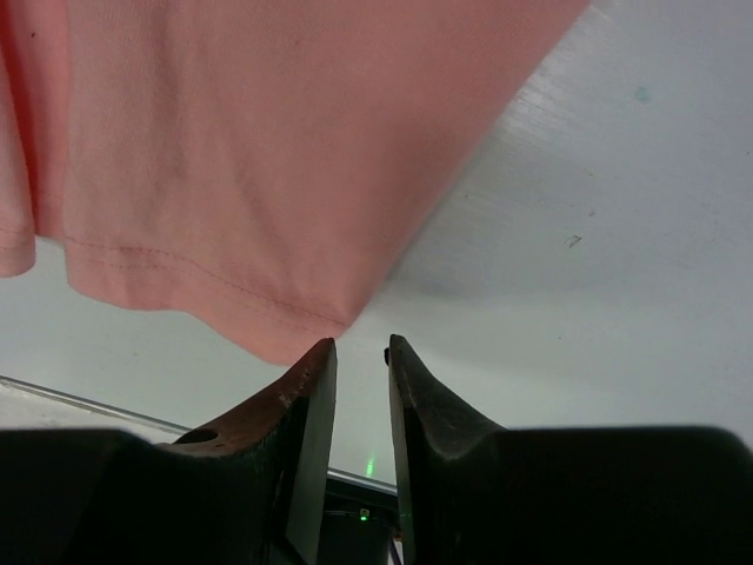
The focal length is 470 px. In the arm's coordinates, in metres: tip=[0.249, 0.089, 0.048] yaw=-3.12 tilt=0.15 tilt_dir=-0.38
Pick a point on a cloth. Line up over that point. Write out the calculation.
Cloth: pixel (233, 161)
Going straight down, the gripper lands at: (370, 303)
Error right in the picture ≈ -0.037 m
Error up in the picture ≈ 0.052 m
Picture right, in the arm's axes = (cos(yaw), sin(yaw)) = (cos(-3.12), sin(-3.12)) = (-1.000, -0.022)
Picture up, in the arm's axes = (-sin(yaw), cos(yaw)) = (0.022, -1.000)
Move = error right * picture right + error up * picture up = -0.037 * (-1.000, -0.022) + 0.052 * (0.022, -1.000) = (0.038, -0.051) m
Goal = tip + move = (0.249, 0.089) + (0.038, -0.051) = (0.287, 0.038) m
Distance to move = sqrt(0.038^2 + (-0.051)^2) = 0.064 m
Already lined up (within 0.02 m)? 0.064 >= 0.02, so no
